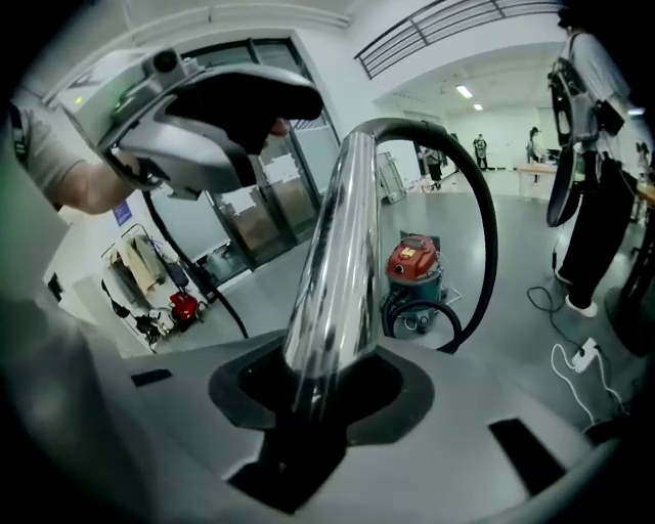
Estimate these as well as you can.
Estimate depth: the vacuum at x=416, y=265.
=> Maybe 0.69 m.
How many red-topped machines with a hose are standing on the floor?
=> There is one red-topped machine on the floor.
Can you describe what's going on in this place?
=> This is a fisheye view of a bright indoor space with white walls and a grey floor, where several people are standing around. Close to the camera there is a handheld device at the upper left and a shiny metal tube joined to a black hose. Clothes hang on a rack to the left, and cables and a power strip lie on the floor to the right.
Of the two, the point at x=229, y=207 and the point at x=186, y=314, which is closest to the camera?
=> That would be the point at x=186, y=314.
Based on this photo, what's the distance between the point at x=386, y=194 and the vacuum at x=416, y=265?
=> That's roughly 3.05 m.
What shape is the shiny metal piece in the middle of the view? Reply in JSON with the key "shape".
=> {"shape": "cylindrical tube"}
